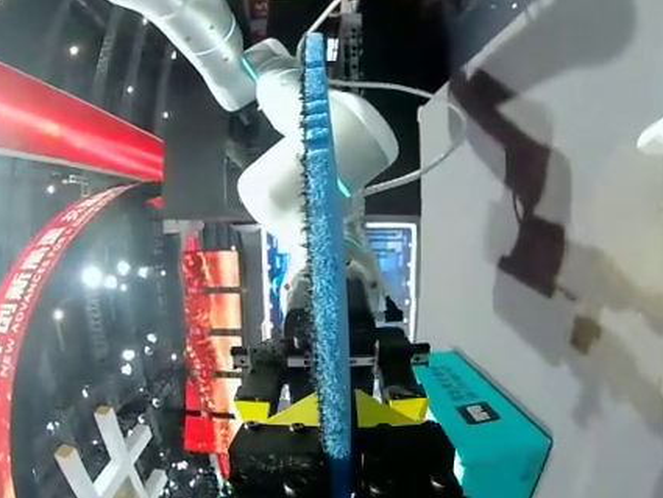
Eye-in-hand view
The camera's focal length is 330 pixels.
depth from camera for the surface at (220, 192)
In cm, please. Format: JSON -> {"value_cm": 233}
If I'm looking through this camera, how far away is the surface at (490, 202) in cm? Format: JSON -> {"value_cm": 53}
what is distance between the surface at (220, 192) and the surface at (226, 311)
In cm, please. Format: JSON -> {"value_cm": 429}
